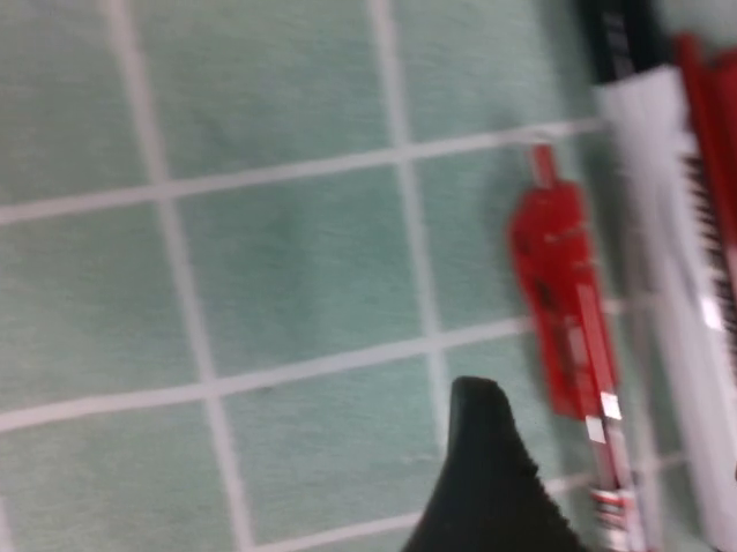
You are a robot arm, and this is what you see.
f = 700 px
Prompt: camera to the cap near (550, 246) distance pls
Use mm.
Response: It's about 158 millimetres away.

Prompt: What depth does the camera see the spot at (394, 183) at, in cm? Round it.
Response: Depth: 15 centimetres.

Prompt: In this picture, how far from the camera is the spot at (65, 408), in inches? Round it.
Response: The camera is 6 inches from the spot at (65, 408).

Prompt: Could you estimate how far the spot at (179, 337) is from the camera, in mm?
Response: Approximately 148 millimetres.

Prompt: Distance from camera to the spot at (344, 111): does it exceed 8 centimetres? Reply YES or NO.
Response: YES

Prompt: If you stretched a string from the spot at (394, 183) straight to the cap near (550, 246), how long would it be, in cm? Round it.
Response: That's roughly 4 centimetres.

